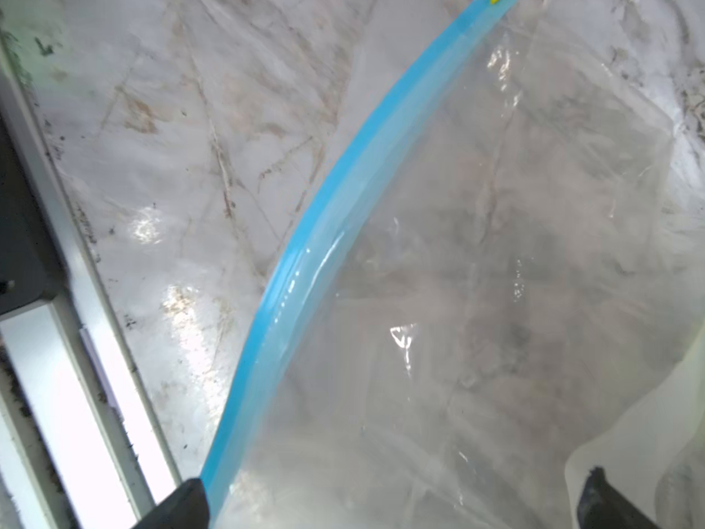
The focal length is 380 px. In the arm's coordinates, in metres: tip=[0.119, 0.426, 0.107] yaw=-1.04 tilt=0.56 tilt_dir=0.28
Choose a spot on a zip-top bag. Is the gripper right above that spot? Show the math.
Zip-top bag: pixel (447, 296)
Spot straight below the gripper: (369, 411)
Error right in the image ≈ 0.038 m
Error up in the image ≈ 0.051 m
Image right, in the arm's axes = (cos(yaw), sin(yaw)) = (cos(-1.04), sin(-1.04)) = (0.506, -0.862)
Image up, in the arm's axes = (-sin(yaw), cos(yaw)) = (0.862, 0.506)
Move = error right × image right + error up × image up = 0.038 × (0.506, -0.862) + 0.051 × (0.862, 0.506) = (0.063, -0.007) m
New position = tip + move = (0.119, 0.426) + (0.063, -0.007) = (0.182, 0.419) m
Length of the move = √(0.063² + (-0.007)²) = 0.063 m
Lined up (within 0.02 m)? 0.063 ≥ 0.02, so no
